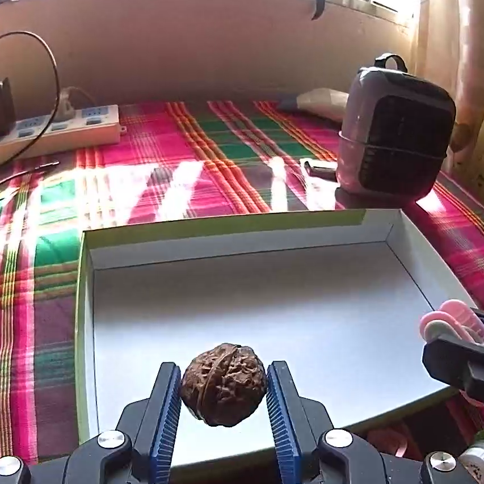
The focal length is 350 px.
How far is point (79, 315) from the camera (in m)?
0.16
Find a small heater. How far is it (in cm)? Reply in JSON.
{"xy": [394, 136], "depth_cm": 27.3}
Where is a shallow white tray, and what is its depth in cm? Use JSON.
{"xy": [263, 295], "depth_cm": 22.8}
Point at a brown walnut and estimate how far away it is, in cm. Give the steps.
Location: (223, 392)
Endpoints: (189, 410), (260, 359)
Span in pixels = sqrt((260 - 189)**2 + (410 - 359)**2) = 87 px
Actual span ~ 2.9 cm
Depth = focal length * actual span / span in pixels = 350 * 2.9 / 87 = 11.7 cm
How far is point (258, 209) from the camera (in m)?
0.30
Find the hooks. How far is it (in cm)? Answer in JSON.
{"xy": [450, 323], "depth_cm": 11.7}
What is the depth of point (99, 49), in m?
0.42
